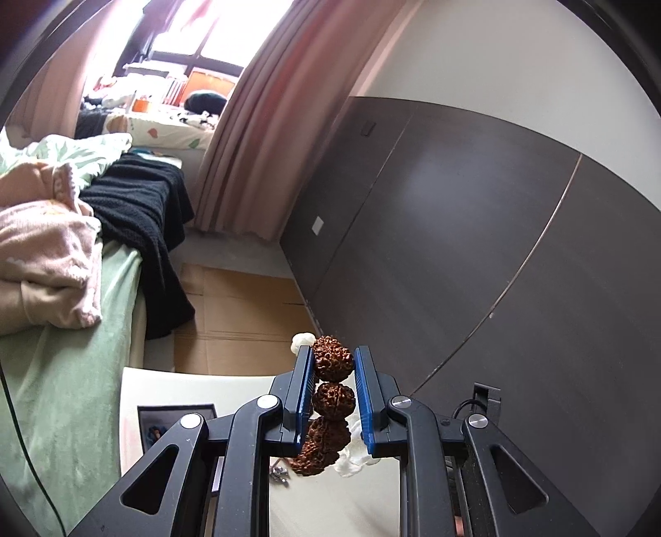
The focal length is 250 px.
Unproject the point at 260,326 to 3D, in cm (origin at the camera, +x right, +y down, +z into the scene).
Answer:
(-32.2, 17.4, 110.1)

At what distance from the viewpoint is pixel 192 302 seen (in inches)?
39.74

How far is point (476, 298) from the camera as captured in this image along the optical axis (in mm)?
633

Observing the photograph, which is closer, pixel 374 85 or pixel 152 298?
pixel 152 298

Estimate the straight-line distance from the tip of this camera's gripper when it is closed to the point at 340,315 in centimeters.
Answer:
100.3

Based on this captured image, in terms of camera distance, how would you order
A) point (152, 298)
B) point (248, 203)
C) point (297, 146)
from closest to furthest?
point (152, 298)
point (297, 146)
point (248, 203)

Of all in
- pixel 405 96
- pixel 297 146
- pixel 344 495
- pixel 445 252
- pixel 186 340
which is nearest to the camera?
pixel 344 495

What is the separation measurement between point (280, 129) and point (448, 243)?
3.730 feet

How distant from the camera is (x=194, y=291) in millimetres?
1070

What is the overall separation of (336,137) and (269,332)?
46.35 inches

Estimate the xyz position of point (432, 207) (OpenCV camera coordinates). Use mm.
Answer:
(341, -272, 788)

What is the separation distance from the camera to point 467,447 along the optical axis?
55 mm

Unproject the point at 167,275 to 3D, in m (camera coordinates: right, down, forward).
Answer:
(-0.511, -0.036, 0.669)

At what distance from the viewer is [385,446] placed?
6.4 centimetres

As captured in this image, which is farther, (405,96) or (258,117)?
(258,117)

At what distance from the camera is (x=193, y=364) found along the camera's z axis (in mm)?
781

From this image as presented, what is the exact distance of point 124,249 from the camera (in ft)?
1.49

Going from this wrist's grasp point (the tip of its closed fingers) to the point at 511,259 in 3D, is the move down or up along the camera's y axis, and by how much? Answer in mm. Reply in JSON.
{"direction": "up", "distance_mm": 108}

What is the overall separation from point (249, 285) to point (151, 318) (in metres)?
0.64

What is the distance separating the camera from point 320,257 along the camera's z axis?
132.2 centimetres

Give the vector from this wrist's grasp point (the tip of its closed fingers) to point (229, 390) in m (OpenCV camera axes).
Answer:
(-0.160, 0.126, 0.219)

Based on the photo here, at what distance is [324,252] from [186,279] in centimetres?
71.3

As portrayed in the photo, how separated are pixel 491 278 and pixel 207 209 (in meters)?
1.46

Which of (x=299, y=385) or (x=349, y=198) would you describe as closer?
(x=299, y=385)

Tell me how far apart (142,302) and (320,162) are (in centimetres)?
130.2

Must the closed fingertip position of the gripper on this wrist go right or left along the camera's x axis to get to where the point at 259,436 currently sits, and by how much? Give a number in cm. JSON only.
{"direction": "left", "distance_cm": 2.0}

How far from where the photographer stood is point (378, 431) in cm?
6.8
